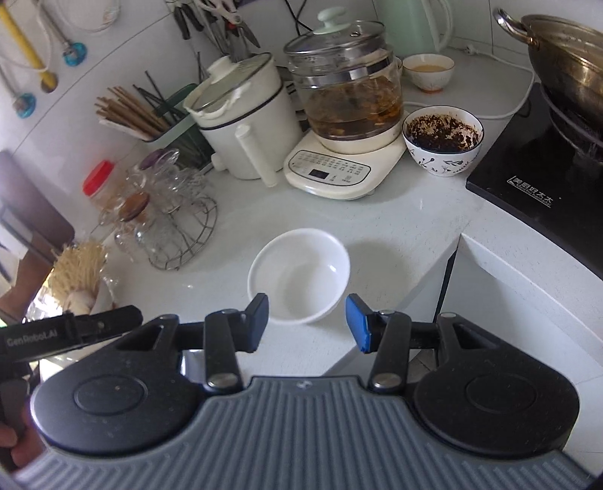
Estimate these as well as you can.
**Question:** Work out how far the white bowl at pixel 300,277 is from the camera's viewpoint. Report lengths in meters. Tell me briefly.
**Answer:** I'd estimate 0.350 metres.

**Question:** At which pixel can you see a patterned bowl, and how far away, in meters?
**Answer:** 443,140, 0.390 metres

**Question:** How far off is the spot at 151,144 from the spot at 335,219, in meters? Tell me briefly.
**Answer:** Roughly 0.391 metres in a straight line.

**Question:** Could you check if the spot at 87,207 is closer to the camera than 0.3 metres? True or false?
**Answer:** false

